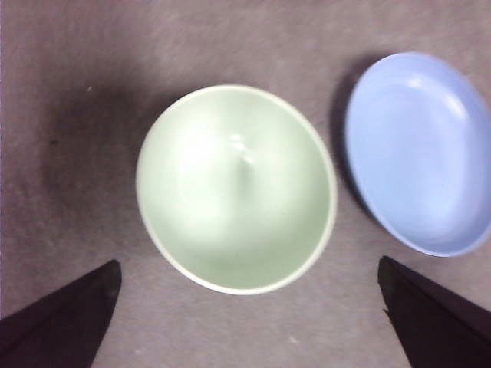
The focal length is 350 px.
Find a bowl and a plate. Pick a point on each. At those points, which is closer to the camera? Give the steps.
Bowl: at (236, 188), depth ≈ 27.7 cm
Plate: at (422, 153), depth ≈ 35.6 cm
Comparison: 27.7 < 35.6
Closer: bowl
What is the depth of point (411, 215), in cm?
33.5
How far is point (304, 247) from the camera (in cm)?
24.6
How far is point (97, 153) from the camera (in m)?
0.249
